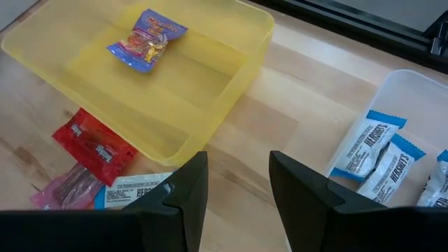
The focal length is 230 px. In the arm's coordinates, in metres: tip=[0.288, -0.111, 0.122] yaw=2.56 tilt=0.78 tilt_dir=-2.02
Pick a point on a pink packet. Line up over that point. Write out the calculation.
Pink packet: at (71, 192)
Spot straight below the gripper: (251, 196)
Gap right in the picture ≈ -0.186 m
Gap up in the picture ≈ 0.005 m
Picture right, in the arm's axes = (cos(yaw), sin(yaw)) = (cos(2.56), sin(2.56)) = (-0.836, 0.549)
Picture up, in the arm's axes = (-sin(yaw), cos(yaw)) = (-0.549, -0.836)
Move = gap right * picture right + gap up * picture up = -0.186 * (-0.836, 0.549) + 0.005 * (-0.549, -0.836) = (0.153, -0.106) m
Target = tip + move = (0.288, -0.111) + (0.153, -0.106) = (0.441, -0.217) m
Distance to move = sqrt(0.153^2 + (-0.106)^2) = 0.186 m
Lined up already (within 0.02 m)? 0.186 >= 0.02, so no
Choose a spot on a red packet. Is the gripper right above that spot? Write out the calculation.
Red packet: at (100, 150)
Spot straight below the gripper: (251, 196)
Gap right in the picture ≈ -0.160 m
Gap up in the picture ≈ 0.047 m
Picture right, in the arm's axes = (cos(yaw), sin(yaw)) = (cos(2.56), sin(2.56)) = (-0.836, 0.549)
Picture up, in the arm's axes = (-sin(yaw), cos(yaw)) = (-0.549, -0.836)
Move = gap right * picture right + gap up * picture up = -0.160 * (-0.836, 0.549) + 0.047 * (-0.549, -0.836) = (0.108, -0.127) m
Target = tip + move = (0.288, -0.111) + (0.108, -0.127) = (0.396, -0.238) m
Distance to move = sqrt(0.108^2 + (-0.127)^2) = 0.167 m
Lined up (within 0.02 m)? 0.167 >= 0.02, so no
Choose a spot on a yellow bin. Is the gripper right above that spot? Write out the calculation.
Yellow bin: at (164, 107)
Spot straight below the gripper: (251, 196)
Gap right in the picture ≈ -0.101 m
Gap up in the picture ≈ 0.104 m
Picture right, in the arm's axes = (cos(yaw), sin(yaw)) = (cos(2.56), sin(2.56)) = (-0.836, 0.549)
Picture up, in the arm's axes = (-sin(yaw), cos(yaw)) = (-0.549, -0.836)
Move = gap right * picture right + gap up * picture up = -0.101 * (-0.836, 0.549) + 0.104 * (-0.549, -0.836) = (0.027, -0.142) m
Target = tip + move = (0.288, -0.111) + (0.027, -0.142) = (0.315, -0.253) m
Distance to move = sqrt(0.027^2 + (-0.142)^2) = 0.145 m
Lined up (within 0.02 m)? 0.145 >= 0.02, so no
